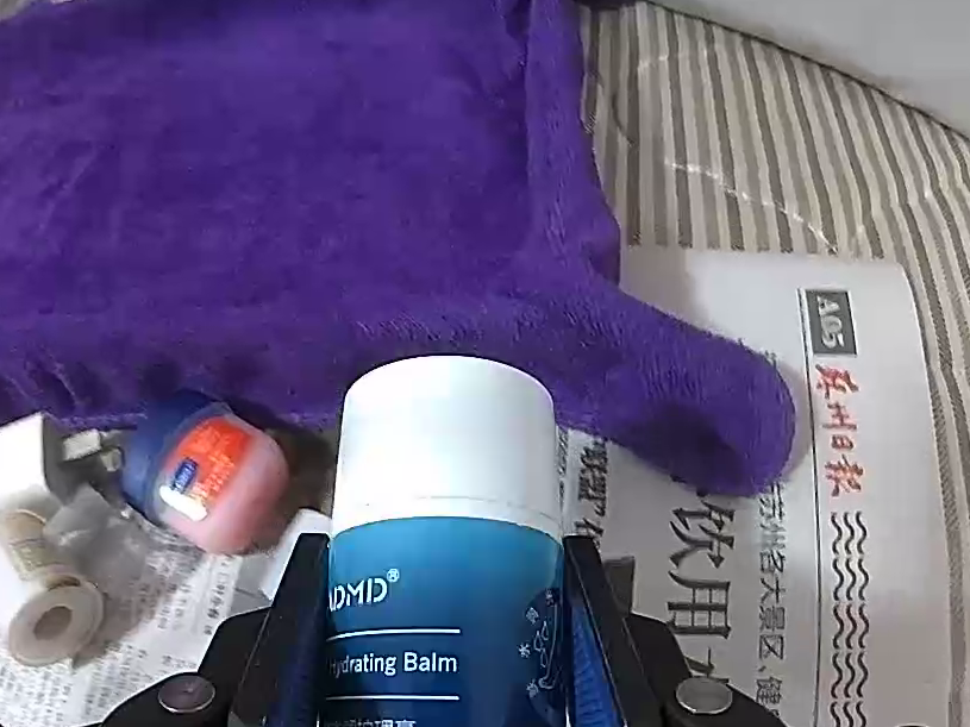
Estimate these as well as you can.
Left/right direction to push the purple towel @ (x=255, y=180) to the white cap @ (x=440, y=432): right.
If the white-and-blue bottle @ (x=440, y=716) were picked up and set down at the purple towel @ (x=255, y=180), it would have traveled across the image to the left.
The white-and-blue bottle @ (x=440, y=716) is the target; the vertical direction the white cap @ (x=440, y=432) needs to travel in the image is down.
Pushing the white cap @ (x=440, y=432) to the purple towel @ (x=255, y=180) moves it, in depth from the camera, farther
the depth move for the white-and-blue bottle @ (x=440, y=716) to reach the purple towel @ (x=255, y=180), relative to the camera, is farther
